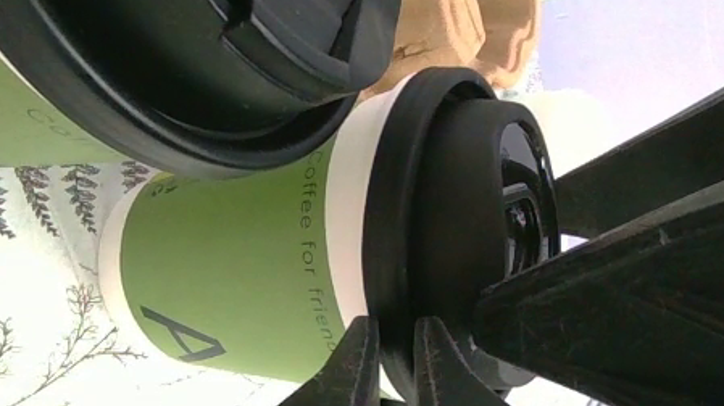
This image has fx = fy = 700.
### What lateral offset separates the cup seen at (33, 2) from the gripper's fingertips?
Something like 4.2 centimeters left.

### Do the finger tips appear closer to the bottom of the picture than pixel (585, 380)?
No.

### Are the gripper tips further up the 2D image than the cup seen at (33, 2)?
No.

